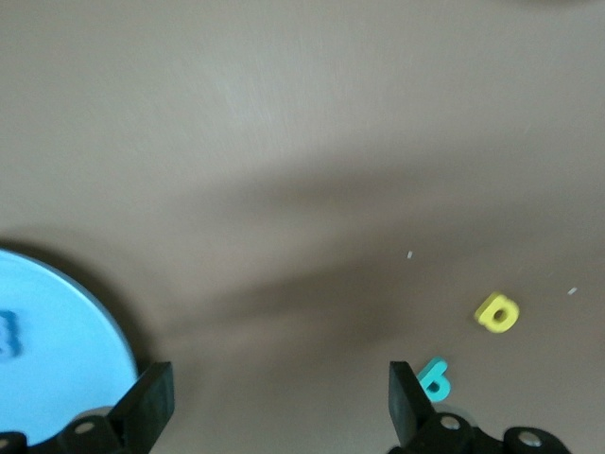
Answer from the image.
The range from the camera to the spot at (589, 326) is 27.0 cm.
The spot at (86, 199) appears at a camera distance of 23.9 cm.
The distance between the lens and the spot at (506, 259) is 25.7 cm.
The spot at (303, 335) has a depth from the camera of 26.6 cm.
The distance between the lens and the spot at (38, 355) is 25.7 cm.
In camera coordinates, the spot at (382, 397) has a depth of 28.0 cm.
